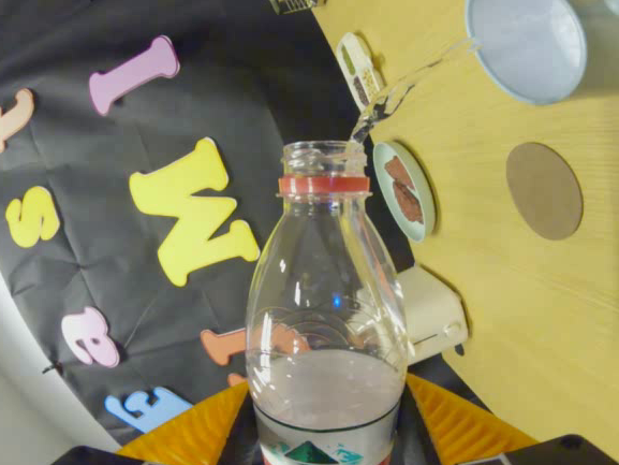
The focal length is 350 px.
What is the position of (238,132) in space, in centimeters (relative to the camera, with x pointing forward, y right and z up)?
(82.0, -17.4, 28.1)

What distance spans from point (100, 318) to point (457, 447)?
1.17 metres

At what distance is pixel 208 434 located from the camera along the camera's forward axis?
0.09 meters

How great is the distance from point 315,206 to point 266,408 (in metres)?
0.08

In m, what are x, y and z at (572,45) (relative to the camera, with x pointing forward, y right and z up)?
(0.083, 0.096, 0.081)

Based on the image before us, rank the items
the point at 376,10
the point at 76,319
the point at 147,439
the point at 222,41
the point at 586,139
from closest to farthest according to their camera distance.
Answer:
1. the point at 147,439
2. the point at 586,139
3. the point at 376,10
4. the point at 222,41
5. the point at 76,319

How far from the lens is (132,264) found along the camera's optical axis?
0.92 m

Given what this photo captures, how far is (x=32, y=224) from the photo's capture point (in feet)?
3.07

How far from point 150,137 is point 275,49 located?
0.42 metres

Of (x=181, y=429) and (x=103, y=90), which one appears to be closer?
(x=181, y=429)

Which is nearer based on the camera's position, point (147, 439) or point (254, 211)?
point (147, 439)

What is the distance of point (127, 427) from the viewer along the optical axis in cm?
104.5

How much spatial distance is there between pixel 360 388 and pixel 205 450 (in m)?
0.05

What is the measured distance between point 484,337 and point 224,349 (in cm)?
70.2

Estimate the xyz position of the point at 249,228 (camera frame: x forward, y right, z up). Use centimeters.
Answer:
(86.1, -14.9, 1.3)

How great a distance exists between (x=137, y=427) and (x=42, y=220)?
94.1 cm

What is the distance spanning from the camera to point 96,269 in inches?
36.85

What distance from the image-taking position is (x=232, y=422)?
3.96 inches

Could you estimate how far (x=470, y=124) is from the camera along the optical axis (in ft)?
1.12

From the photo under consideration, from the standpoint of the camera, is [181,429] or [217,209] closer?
[181,429]

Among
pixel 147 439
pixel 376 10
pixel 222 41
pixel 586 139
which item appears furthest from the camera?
pixel 222 41

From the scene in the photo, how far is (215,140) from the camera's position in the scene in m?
0.83

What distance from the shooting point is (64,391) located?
45.09 inches
